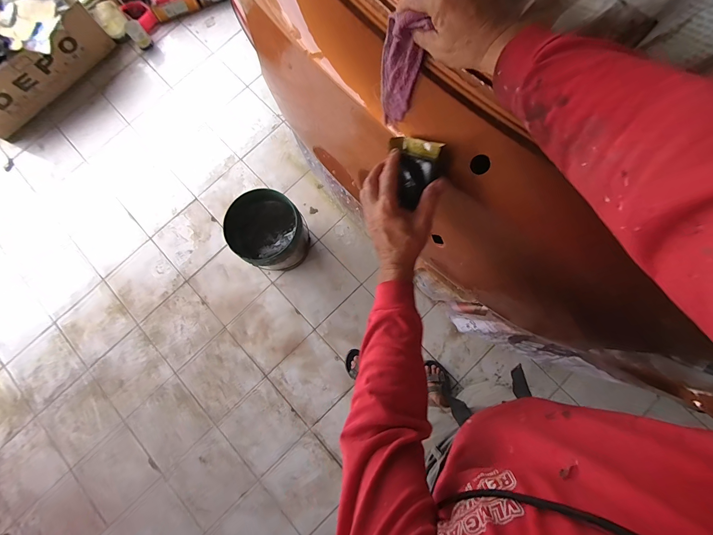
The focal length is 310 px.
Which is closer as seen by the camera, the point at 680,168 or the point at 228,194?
the point at 680,168

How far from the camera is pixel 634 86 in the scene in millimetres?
254

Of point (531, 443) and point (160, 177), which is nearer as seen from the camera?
point (531, 443)

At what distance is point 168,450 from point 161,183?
4.094ft

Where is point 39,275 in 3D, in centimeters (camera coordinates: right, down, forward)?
(-154.0, 3.9, 152.5)

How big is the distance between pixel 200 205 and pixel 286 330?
2.488ft

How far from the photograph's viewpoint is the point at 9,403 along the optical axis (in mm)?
1425

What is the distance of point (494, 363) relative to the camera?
1.351m

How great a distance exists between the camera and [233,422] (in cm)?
136.3

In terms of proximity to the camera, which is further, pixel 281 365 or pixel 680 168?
pixel 281 365

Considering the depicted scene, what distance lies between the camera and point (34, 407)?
1411 mm

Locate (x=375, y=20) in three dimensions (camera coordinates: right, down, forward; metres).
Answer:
(0.027, -0.358, 0.458)

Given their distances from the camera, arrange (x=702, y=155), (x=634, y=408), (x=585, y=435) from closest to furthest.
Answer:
(x=702, y=155), (x=585, y=435), (x=634, y=408)

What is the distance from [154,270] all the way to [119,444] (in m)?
0.774

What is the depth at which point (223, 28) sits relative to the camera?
5.571 ft

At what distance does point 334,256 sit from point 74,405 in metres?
1.327

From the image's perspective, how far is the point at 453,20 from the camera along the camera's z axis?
0.343 metres

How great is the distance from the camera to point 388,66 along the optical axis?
45.4 cm

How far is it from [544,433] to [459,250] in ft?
1.070

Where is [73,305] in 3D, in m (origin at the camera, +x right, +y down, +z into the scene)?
(-1.386, 0.184, 1.537)

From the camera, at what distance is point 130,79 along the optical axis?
1.754 metres

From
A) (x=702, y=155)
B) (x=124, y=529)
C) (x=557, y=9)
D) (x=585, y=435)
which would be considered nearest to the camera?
(x=702, y=155)

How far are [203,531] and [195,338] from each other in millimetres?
770
